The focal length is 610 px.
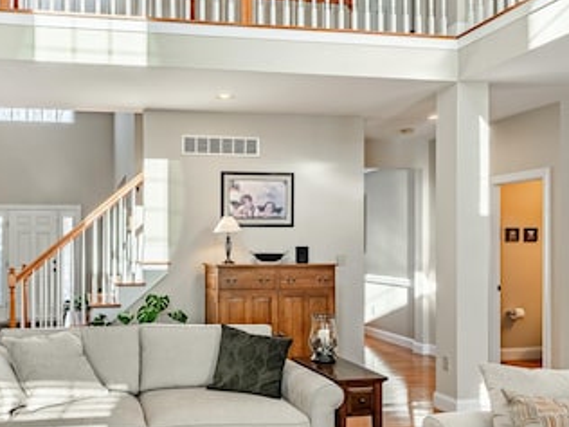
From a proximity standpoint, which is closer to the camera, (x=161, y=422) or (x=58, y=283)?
(x=161, y=422)

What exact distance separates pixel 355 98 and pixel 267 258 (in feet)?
5.45

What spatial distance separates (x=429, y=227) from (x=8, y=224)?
662 cm

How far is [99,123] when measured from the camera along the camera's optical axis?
10.2m

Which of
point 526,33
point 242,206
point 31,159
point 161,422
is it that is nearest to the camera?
point 161,422

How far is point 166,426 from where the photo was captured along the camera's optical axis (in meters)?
2.88

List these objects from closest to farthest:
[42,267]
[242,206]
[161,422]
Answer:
[161,422]
[42,267]
[242,206]

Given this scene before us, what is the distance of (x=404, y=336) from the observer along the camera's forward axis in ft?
27.0

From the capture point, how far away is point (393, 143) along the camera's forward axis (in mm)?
8189

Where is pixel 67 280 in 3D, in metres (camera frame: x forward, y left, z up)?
(5.31, 1.99, -0.61)

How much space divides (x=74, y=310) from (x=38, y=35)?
245cm

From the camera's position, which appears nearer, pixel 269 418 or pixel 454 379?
pixel 269 418

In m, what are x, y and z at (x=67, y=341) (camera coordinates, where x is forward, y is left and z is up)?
(3.37, 1.27, -0.75)

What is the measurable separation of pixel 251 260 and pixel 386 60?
2298mm

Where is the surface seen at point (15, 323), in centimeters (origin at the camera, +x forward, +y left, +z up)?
(493, 233, -95)

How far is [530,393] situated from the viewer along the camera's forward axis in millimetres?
2634

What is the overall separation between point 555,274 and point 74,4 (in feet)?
20.2

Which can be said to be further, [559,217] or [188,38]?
[559,217]

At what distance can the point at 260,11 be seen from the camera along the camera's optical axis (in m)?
4.90

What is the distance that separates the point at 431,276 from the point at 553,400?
212 inches

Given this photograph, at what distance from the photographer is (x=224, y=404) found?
3.13 m

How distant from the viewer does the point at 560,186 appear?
5958 millimetres

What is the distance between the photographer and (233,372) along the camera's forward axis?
3.49m
